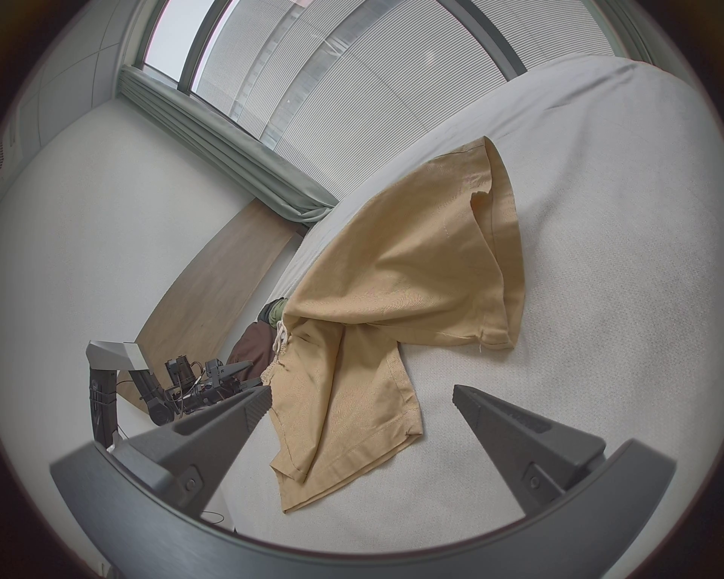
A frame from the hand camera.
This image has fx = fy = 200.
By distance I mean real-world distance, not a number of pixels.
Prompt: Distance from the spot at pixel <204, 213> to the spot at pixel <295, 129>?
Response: around 78.0 cm

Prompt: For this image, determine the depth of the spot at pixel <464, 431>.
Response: around 10.4 cm

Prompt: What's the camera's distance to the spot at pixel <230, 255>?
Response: around 101.3 cm

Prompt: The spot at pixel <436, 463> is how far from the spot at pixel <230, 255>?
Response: around 126.9 cm

